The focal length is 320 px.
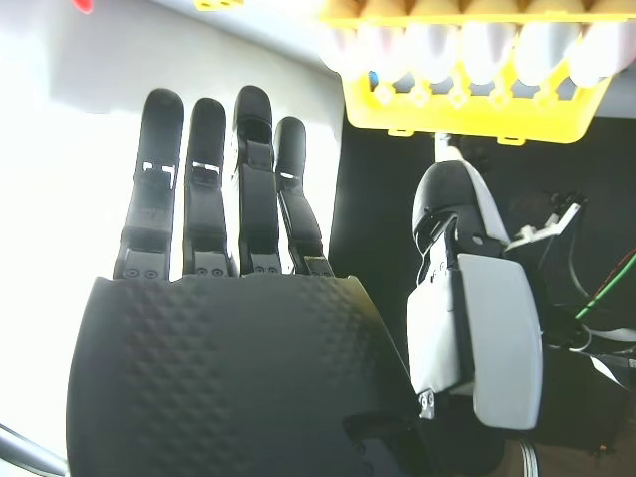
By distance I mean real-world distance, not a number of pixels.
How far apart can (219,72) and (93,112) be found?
17.5 centimetres

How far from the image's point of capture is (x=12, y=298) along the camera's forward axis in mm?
326

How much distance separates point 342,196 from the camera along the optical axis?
2.212ft

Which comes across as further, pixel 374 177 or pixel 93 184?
pixel 374 177

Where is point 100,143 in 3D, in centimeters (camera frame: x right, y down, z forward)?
(-25.0, -10.9, 36.2)

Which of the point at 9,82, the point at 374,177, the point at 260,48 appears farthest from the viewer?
the point at 374,177

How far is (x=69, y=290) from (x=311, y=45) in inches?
17.75

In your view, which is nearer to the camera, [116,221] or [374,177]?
[116,221]

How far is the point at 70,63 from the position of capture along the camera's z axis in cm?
33.1

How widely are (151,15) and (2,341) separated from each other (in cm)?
40.5

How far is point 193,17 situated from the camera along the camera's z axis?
1.349 feet

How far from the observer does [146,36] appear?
14.81 inches

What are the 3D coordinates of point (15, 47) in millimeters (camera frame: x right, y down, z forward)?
(-296, -187, 300)

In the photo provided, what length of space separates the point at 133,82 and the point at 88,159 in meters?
0.106

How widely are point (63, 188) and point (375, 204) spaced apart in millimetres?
530

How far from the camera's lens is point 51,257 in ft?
1.128

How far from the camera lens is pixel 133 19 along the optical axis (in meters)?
0.363

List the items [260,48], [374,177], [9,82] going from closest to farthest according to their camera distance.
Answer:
[9,82]
[260,48]
[374,177]

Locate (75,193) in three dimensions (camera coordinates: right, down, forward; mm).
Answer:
(-273, -50, 352)

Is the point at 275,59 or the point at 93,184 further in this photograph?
the point at 275,59

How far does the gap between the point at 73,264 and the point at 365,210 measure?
0.512 m

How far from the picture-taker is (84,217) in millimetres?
360

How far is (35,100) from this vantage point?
1.039ft
